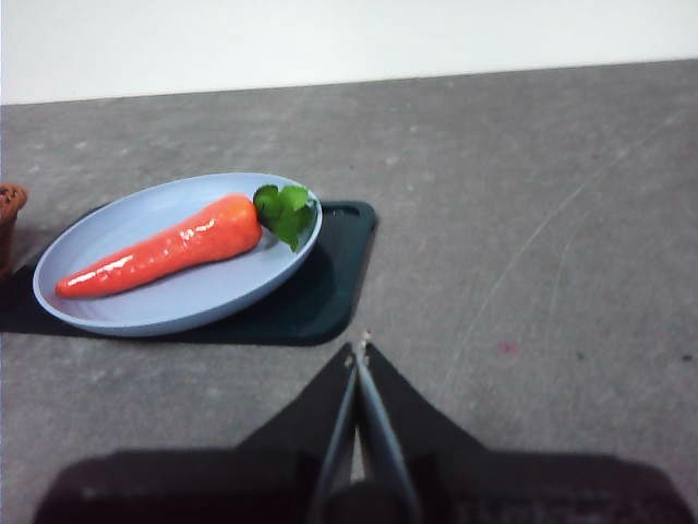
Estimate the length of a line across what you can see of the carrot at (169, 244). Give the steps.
Actual span ~ 15.1 cm
Endpoints: (91, 263), (310, 210)
Apparent span = sqrt((310 - 91)**2 + (263 - 210)**2) = 225 px
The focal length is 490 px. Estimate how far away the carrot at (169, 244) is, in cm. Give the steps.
Depth = focal length * actual span / apparent span = 490 * 15.1 / 225 = 32.9 cm
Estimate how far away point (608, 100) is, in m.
0.547
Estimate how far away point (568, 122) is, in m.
0.511
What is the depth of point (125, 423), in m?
0.262
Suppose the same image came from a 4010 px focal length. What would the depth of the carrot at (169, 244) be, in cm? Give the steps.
Depth = focal length * actual span / apparent span = 4010 * 15.1 / 225 = 269.1 cm
